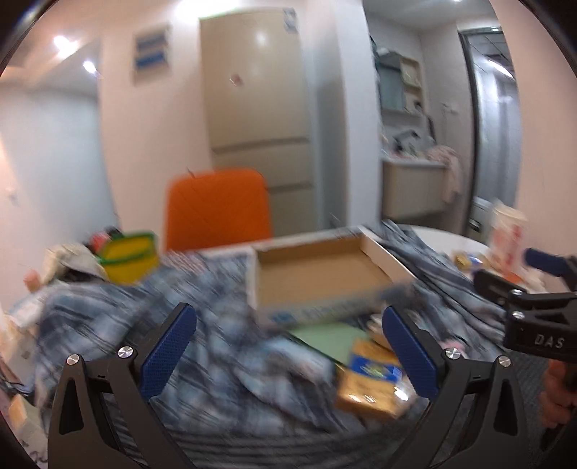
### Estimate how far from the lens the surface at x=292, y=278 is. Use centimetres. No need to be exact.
41 centimeters

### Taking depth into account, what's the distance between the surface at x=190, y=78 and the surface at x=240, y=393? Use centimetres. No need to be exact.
175 centimeters

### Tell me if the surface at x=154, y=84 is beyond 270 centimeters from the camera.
no

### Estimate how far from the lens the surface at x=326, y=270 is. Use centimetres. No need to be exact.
42 centimeters

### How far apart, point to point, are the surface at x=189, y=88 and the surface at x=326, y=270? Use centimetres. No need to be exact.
157 centimeters

